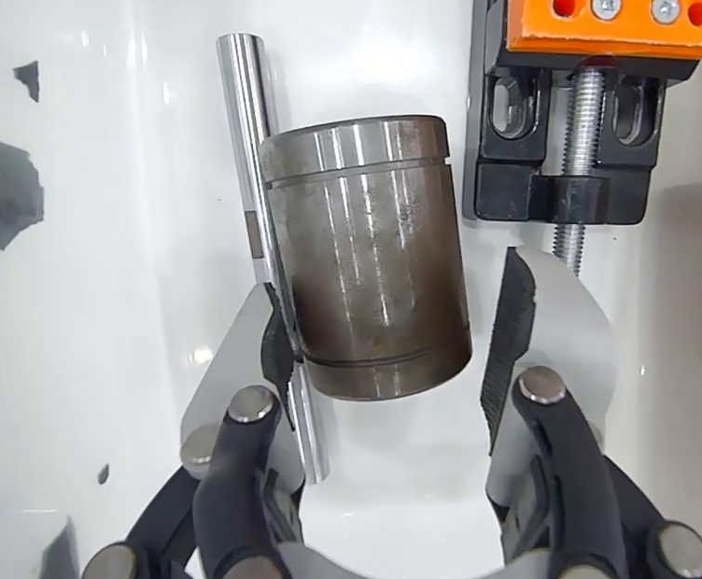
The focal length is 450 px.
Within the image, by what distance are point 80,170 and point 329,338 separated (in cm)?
10.5

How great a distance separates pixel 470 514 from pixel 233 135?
0.17m

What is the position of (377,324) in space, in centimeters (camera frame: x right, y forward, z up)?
(0.6, 12.3, -1.0)

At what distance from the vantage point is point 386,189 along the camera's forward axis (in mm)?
115

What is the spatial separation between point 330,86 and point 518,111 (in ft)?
0.20

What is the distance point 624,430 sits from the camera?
0.16 m

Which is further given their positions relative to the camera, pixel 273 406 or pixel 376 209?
pixel 376 209

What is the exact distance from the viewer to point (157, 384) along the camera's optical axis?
0.18m

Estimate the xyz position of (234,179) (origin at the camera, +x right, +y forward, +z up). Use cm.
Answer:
(-4.0, 16.0, 3.7)

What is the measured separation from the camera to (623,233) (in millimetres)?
150

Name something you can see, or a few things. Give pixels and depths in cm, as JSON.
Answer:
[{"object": "cylinder", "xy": [360, 224], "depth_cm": 11.8}]

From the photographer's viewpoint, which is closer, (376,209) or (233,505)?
(233,505)

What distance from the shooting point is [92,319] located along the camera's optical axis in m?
0.18

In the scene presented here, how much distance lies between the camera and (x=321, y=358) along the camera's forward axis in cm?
13.1

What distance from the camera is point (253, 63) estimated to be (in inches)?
5.82

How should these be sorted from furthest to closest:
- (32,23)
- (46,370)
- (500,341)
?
(46,370)
(32,23)
(500,341)

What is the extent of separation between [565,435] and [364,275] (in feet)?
0.22

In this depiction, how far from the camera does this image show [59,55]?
156 millimetres
